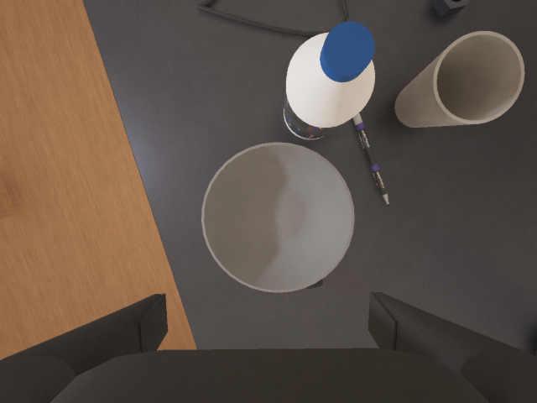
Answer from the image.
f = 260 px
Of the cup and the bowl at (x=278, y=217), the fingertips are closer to the bowl.
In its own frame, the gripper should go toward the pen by 0.131 m to the right and 0.065 m up.
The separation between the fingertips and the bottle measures 0.152 m.
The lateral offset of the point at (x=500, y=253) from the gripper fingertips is 0.310 m to the right.
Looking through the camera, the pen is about 0.329 m away.
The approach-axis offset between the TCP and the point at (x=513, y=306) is 0.236 m.
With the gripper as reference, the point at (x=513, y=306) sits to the right.
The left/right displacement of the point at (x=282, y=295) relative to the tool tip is 0.021 m to the right.
